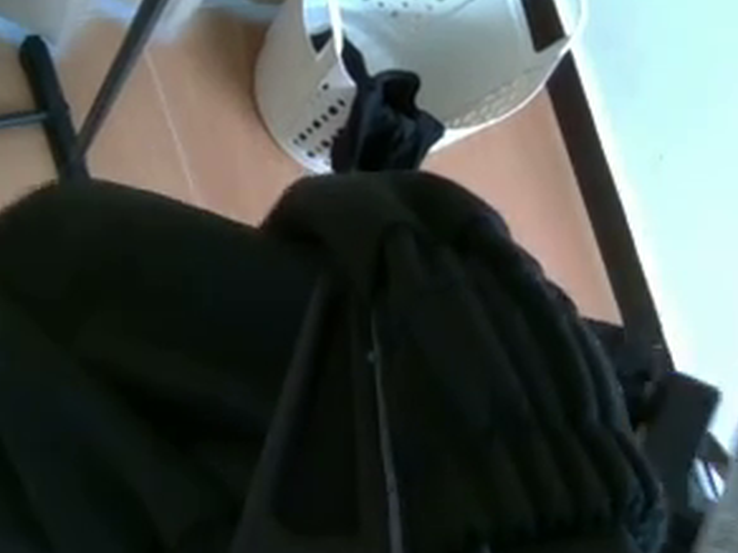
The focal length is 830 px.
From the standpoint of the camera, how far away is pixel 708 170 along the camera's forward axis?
152.9cm

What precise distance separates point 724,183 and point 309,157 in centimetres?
74.1

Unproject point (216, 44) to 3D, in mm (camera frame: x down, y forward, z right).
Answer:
(-398, 1436, -263)

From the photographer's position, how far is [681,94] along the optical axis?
5.059 ft

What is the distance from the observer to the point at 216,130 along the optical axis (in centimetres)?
139.8

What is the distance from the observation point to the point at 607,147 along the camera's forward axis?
66.94 inches

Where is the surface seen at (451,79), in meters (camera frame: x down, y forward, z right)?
(-0.347, 1.491, 0.144)

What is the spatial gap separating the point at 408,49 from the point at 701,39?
20.12 inches

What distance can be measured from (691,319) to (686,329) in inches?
1.08

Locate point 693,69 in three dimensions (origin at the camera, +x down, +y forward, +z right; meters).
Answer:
(-0.366, 1.507, 0.574)

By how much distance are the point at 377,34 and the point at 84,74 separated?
1.769 ft

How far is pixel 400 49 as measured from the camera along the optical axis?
1.557 m

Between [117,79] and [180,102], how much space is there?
0.404 m

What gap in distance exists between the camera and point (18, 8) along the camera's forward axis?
118.9 centimetres

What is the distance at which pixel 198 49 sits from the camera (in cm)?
141.7

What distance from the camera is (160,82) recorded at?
137.1 centimetres

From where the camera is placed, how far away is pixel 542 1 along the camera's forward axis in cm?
171.2
